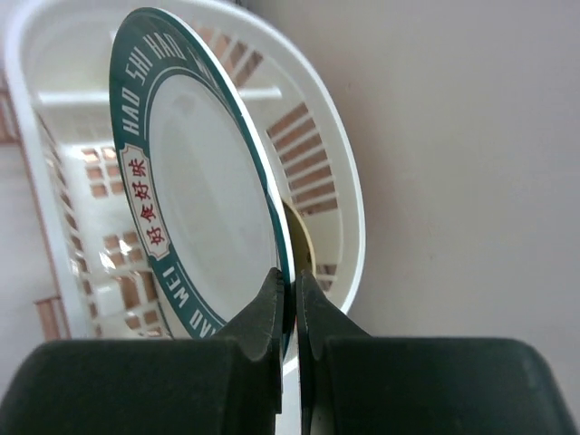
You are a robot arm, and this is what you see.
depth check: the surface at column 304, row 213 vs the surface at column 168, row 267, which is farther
The surface at column 304, row 213
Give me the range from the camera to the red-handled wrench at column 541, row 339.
Not in this picture
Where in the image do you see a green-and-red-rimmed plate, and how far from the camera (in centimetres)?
column 207, row 190, 21.3 cm
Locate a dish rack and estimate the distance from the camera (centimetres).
column 348, row 227, 44.6 cm
